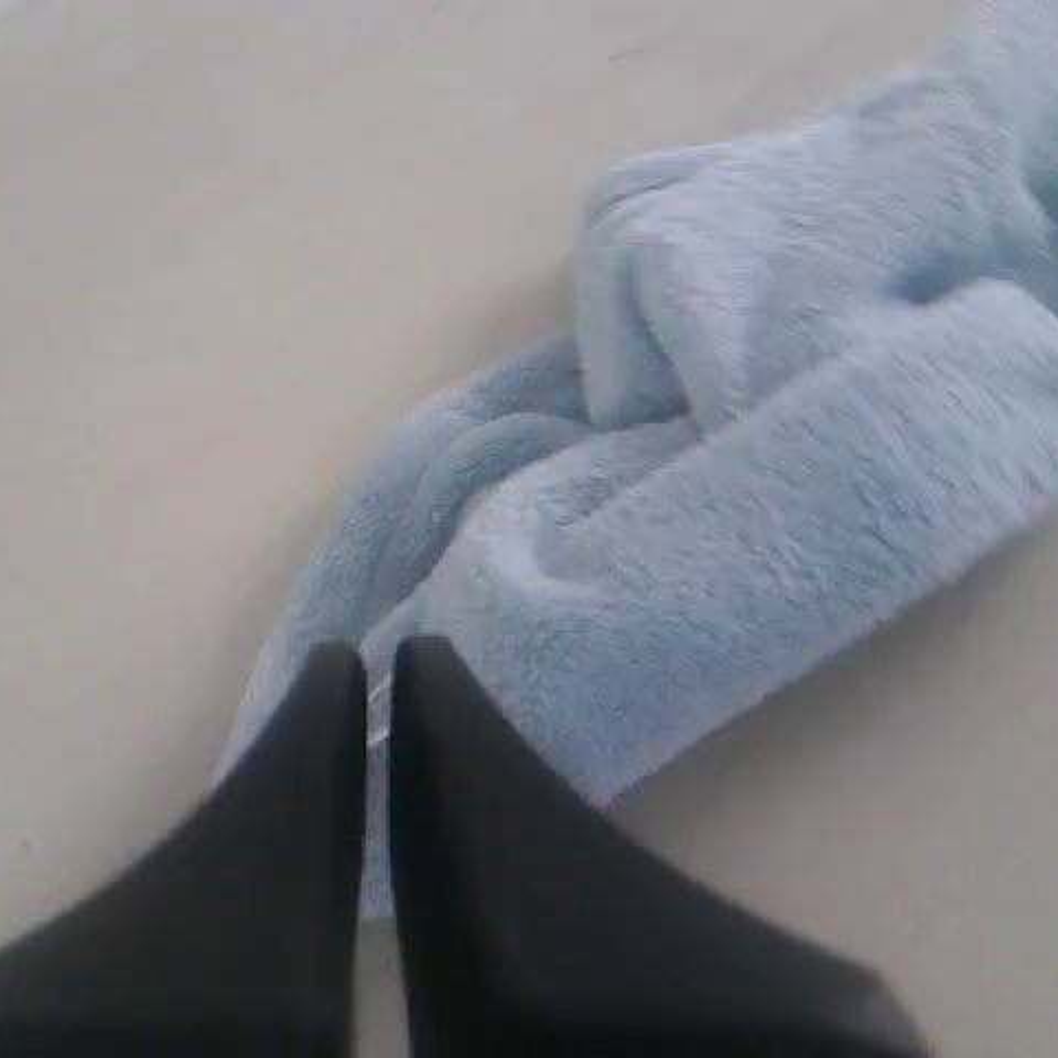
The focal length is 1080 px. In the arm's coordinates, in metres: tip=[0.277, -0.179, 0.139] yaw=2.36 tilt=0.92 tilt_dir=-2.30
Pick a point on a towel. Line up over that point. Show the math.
Towel: pixel (732, 463)
Spot straight below the gripper: (429, 971)
Gap right in the picture ≈ 0.074 m
Gap up in the picture ≈ 0.099 m
Picture right, in the arm's axes = (cos(yaw), sin(yaw)) = (cos(2.36), sin(2.36)) = (-0.710, 0.704)
Picture up, in the arm's axes = (-sin(yaw), cos(yaw)) = (-0.704, -0.710)
Move = gap right × picture right + gap up × picture up = 0.074 × (-0.710, 0.704) + 0.099 × (-0.704, -0.710) = (-0.122, -0.018) m
Goal = tip + move = (0.277, -0.179) + (-0.122, -0.018) = (0.155, -0.197) m
Length of the move = √((-0.122)² + (-0.018)²) = 0.123 m
Lined up before moving (within 0.02 m)? 0.123 ≥ 0.02, so no
